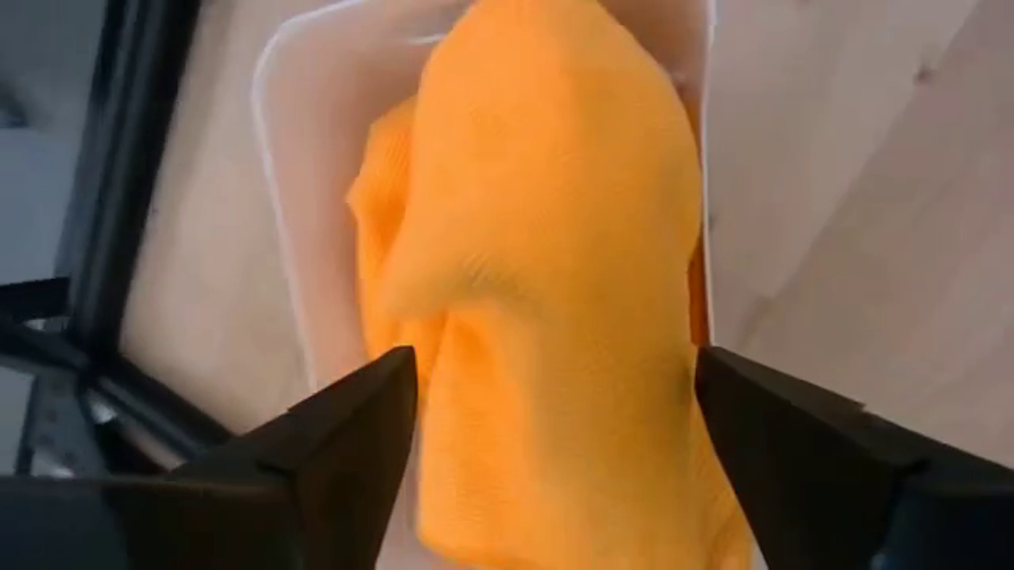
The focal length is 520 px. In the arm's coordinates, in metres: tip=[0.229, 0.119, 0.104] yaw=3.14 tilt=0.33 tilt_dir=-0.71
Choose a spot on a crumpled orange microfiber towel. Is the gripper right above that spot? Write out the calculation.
Crumpled orange microfiber towel: at (539, 254)
Going straight down, the gripper lands at: (567, 363)
Error right in the image ≈ -0.007 m
Error up in the image ≈ 0.026 m
Image right, in the arm's axes = (cos(yaw), sin(yaw)) = (cos(3.14), sin(3.14)) = (-1.000, 0.002)
Image up, in the arm's axes = (-sin(yaw), cos(yaw)) = (-0.002, -1.000)
Move = error right · image right + error up · image up = -0.007 · (-1.000, 0.002) + 0.026 · (-0.002, -1.000) = (0.007, -0.026) m
Target = tip + move = (0.229, 0.119) + (0.007, -0.026) = (0.236, 0.093) m
Distance to move = √(0.007² + (-0.026)²) = 0.027 m
Lined up (within 0.02 m)? 0.027 ≥ 0.02, so no
